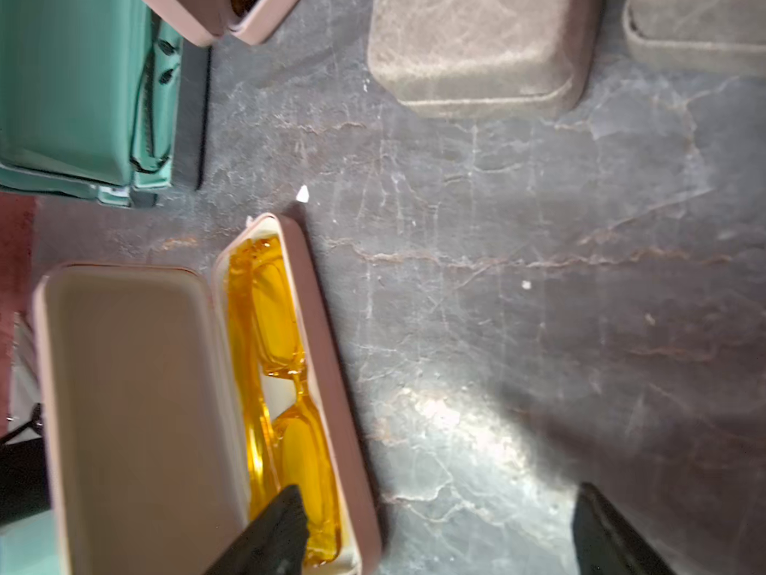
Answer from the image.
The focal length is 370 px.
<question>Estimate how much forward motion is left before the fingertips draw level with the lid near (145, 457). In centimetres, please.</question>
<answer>5.6 cm</answer>
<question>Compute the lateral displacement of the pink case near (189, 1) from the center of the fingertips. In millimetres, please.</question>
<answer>Left 121 mm</answer>
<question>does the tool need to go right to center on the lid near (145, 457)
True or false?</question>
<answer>False</answer>
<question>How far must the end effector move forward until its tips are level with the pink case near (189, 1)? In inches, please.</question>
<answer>6.1 in</answer>
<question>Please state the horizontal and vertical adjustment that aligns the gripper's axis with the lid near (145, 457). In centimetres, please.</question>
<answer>Left 13.2 cm, down 4.6 cm</answer>
